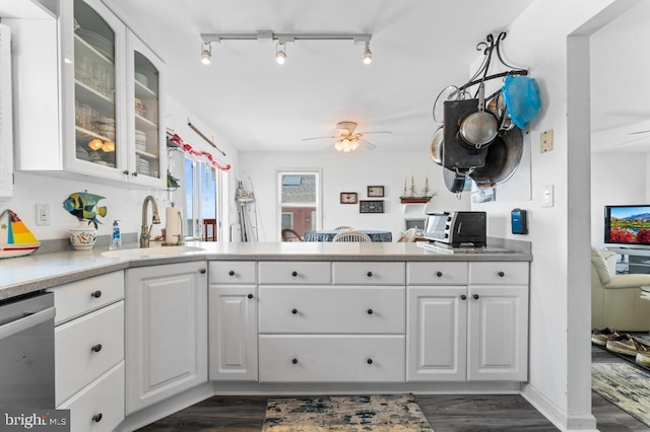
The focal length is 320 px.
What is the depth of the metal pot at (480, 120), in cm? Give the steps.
Opposite edges: (484, 88), (459, 136)
Physical size ≈ 32.7 cm
Size in the image = sqrt((484 - 459)^2 + (136 - 88)^2) = 54 px
Distance from the camera = focal length * physical size / size in the image = 320 * 32.7 / 54 = 193.8 cm
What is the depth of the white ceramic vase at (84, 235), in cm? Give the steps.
Opposite edges: (83, 220), (83, 250)
Physical size ≈ 18.6 cm
Size in the image = 250 - 220 = 30 px
Distance from the camera = focal length * physical size / size in the image = 320 * 18.6 / 30 = 198.4 cm
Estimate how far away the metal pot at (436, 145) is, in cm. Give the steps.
Opposite edges: (440, 126), (439, 164)
Physical size ≈ 29.0 cm
Size in the image = sqrt((440 - 439)^2 + (164 - 126)^2) = 38 px
Distance from the camera = focal length * physical size / size in the image = 320 * 29.0 / 38 = 244.2 cm
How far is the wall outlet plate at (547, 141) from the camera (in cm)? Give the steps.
Opposite edges: (546, 130), (546, 152)
Physical size ≈ 12.2 cm
Size in the image = 152 - 130 = 22 px
Distance from the camera = focal length * physical size / size in the image = 320 * 12.2 / 22 = 177.5 cm
